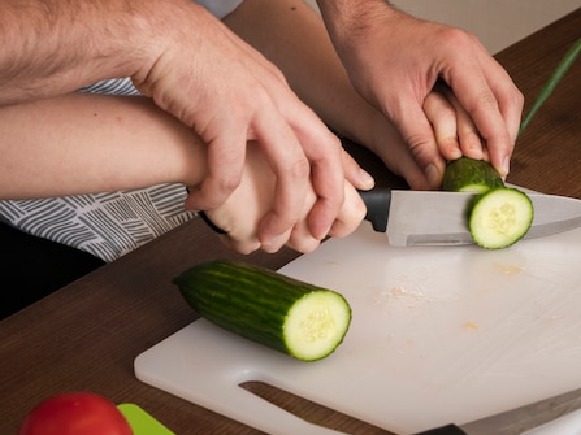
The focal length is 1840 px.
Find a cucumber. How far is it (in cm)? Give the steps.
Location: (268, 307)
Endpoints: (176, 277), (346, 333)
Apparent size = sqrt((346 - 176)**2 + (333 - 277)**2) = 179 px
Real size ~ 13.0 cm
Depth = focal length * real size / apparent size = 1840 * 13.0 / 179 = 133.6 cm
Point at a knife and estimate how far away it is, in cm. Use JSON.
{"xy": [452, 214], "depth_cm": 147.8}
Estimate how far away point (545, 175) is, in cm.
159.9
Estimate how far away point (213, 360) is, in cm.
134.5
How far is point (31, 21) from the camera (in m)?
1.293
